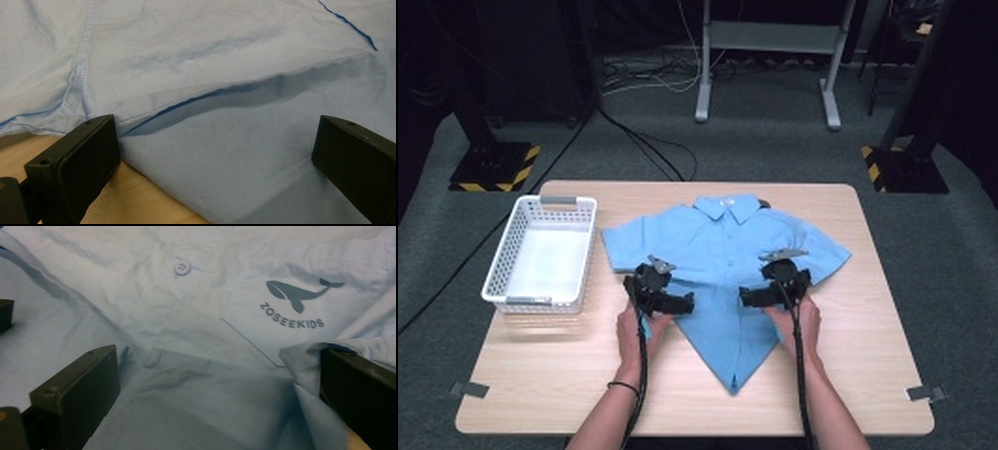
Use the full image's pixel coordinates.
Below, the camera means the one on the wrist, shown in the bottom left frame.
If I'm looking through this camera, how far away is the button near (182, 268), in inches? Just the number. 6.3
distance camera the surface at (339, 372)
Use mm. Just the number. 73
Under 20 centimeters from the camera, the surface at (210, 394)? Yes.
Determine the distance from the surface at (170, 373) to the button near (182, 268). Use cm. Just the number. 8.5
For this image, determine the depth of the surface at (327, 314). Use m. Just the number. 0.138
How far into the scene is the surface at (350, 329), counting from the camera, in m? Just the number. 0.124
